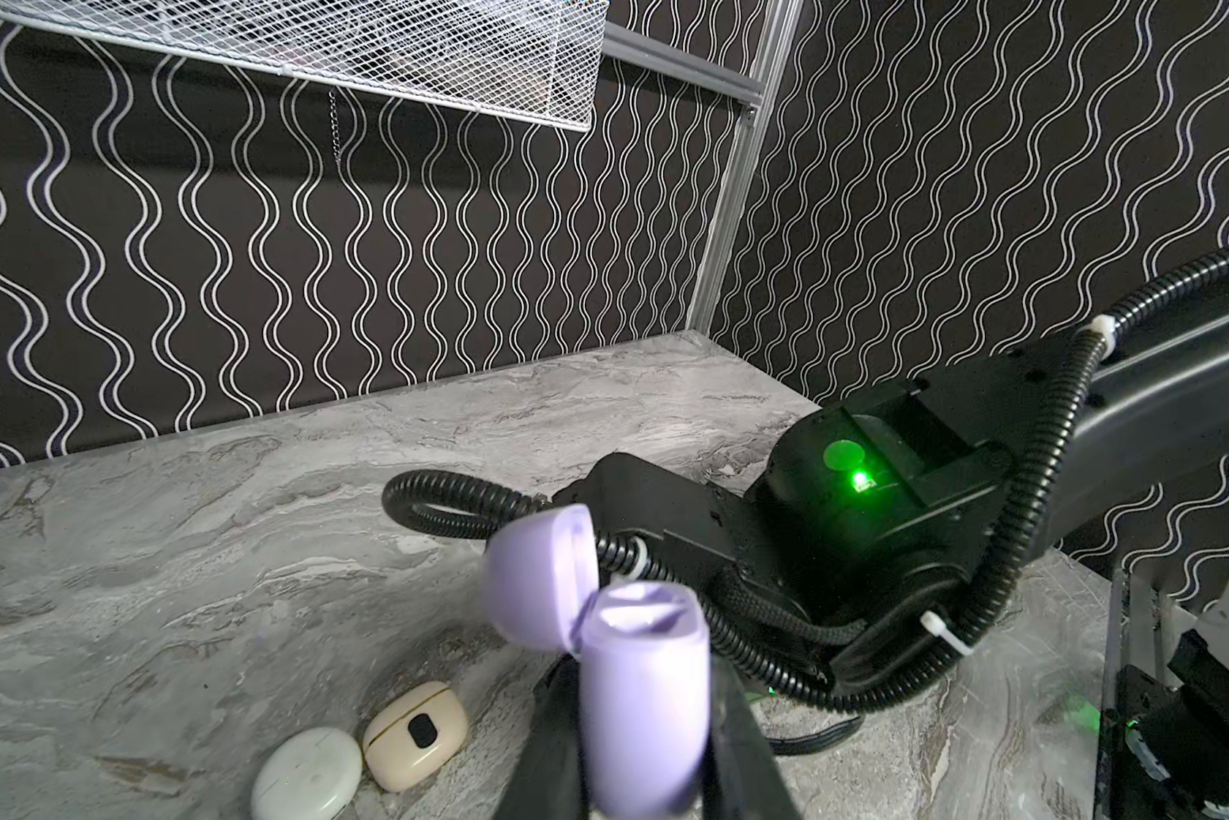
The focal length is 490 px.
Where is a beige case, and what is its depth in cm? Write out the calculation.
Position in the image: (417, 733)
Edge pixels: (392, 703), (436, 770)
Span in the image = √((436 - 392)² + (770 - 703)²) = 80 px
Physical span ≈ 4.5 cm
Distance = focal length × physical span / span in the image = 490 × 4.5 / 80 = 27.6 cm
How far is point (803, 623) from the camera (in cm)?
17.4
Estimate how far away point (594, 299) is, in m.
0.81
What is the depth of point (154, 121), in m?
0.39
